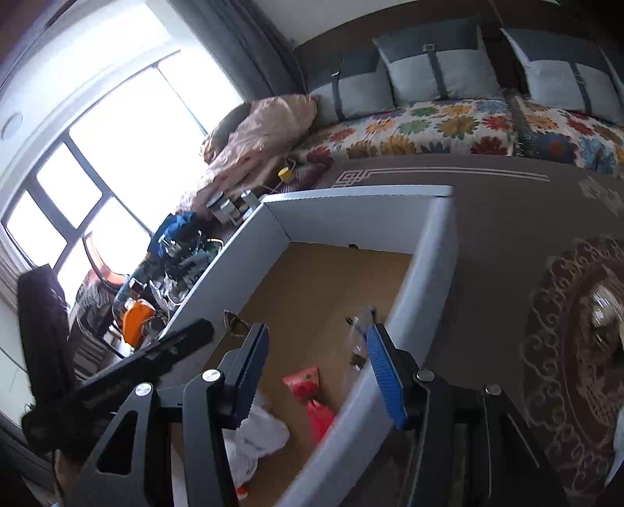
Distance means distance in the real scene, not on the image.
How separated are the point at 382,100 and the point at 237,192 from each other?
33.02 inches

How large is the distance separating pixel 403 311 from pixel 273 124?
1.22 m

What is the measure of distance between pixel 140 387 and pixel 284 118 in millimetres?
1322

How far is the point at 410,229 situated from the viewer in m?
0.26

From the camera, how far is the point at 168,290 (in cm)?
68.1

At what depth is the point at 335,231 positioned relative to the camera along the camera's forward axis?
35.4 centimetres

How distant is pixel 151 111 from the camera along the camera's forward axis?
2002mm

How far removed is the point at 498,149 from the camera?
0.49 metres

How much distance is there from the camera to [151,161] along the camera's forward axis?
7.334 feet

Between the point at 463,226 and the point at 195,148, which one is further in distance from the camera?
the point at 195,148

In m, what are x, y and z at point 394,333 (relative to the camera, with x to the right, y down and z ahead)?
(0.053, 0.044, 0.150)

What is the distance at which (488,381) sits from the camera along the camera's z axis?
164 millimetres

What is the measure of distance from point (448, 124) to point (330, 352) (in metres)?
0.82

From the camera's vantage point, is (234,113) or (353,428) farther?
(234,113)

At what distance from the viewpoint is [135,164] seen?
209.7 centimetres

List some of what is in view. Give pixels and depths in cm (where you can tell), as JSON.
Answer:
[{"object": "packets", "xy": [308, 390], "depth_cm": 23.0}, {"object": "glasses", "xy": [361, 339]}, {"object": "box", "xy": [437, 250], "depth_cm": 18.0}, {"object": "clip", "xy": [236, 324], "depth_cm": 37.5}]

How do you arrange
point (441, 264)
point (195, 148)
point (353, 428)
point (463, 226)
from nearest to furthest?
point (353, 428) → point (441, 264) → point (463, 226) → point (195, 148)

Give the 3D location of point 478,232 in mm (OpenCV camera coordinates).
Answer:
(222, -47, 269)
